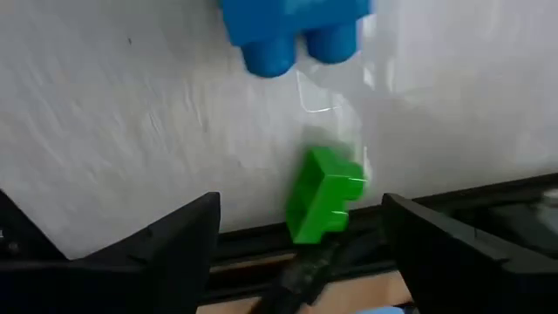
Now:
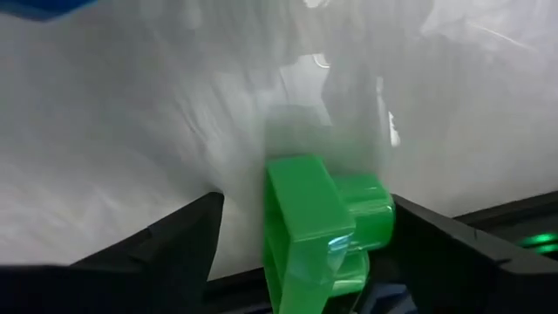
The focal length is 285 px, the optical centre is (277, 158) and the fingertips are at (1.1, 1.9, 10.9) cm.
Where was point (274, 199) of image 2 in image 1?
[313, 162]
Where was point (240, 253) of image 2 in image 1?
[272, 208]
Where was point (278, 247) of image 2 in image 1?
[309, 188]
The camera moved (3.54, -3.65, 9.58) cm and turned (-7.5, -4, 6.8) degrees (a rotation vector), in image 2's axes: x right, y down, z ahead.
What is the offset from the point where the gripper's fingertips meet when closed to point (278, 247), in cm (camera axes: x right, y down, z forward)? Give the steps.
Match in image 1: (309, 188)
Lens distortion: small
With the camera's turn undone = (309, 188) rotated by (7.5, 4, -6.8) degrees = (330, 146)
Disparity in y = 146 - 247 = -101 px
Pixels from centre = 146 - 158 = -12 px
Depth = (focal length * move down - pixels from centre * move ahead) / disparity = (285 * (-3.65) - (-12) * 9.58) / (-101) = (-1040.25 - (-114.96)) / (-101) = -925.29 / (-101) = 9.2 cm
Right of the camera = (x - centre x) * depth / focal length = (278 - 277) * 9.2 / 285 = 0.0 cm
Down from the camera = (y - centre y) * depth / focal length = (247 - 158) * 9.2 / 285 = 2.9 cm
From the fingertips = (right, down, depth) - fingertips = (0.0, 2.9, 9.2) - (1.1, 1.9, 10.9) = (-1.1, 1.0, -1.7) cm
Between the fingers? yes
